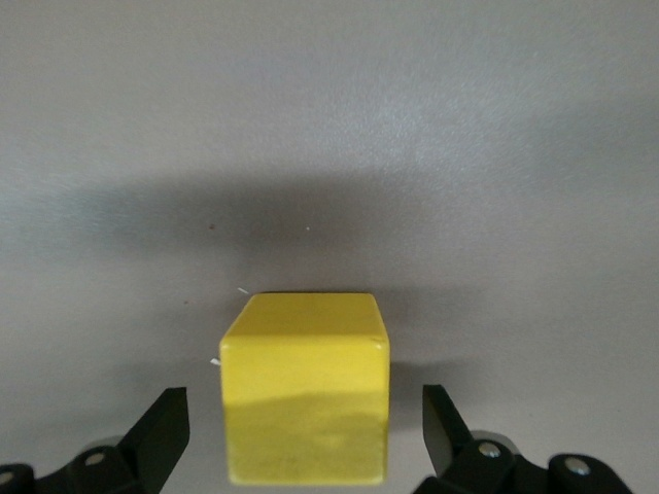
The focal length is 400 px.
the yellow cube at pixel x=307, y=386 depth estimate - 12.0 cm
which farther the point at x=370, y=384 vs the point at x=335, y=24 - the point at x=335, y=24
distance camera to the point at x=249, y=185 - 15.3 cm
distance from camera to the point at x=341, y=99 - 14.7 cm
the point at x=318, y=452 distance from viewpoint - 12.3 cm
range to the point at x=273, y=126 - 14.9 cm
